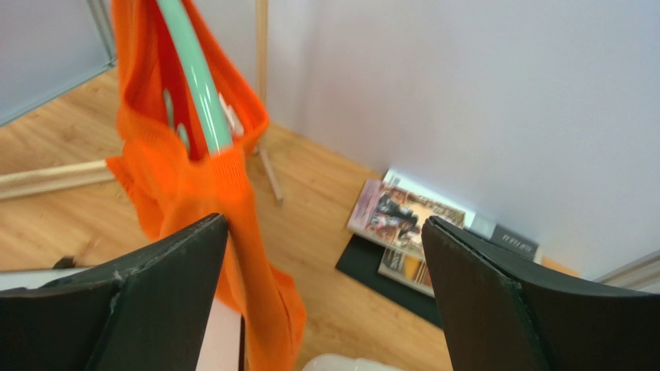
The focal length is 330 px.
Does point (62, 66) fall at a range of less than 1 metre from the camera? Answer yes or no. Yes
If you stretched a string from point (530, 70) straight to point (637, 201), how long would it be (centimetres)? ~27 centimetres
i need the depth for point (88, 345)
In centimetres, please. ~6 centimetres
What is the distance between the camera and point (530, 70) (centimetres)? ~45 centimetres
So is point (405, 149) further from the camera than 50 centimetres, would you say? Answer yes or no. Yes
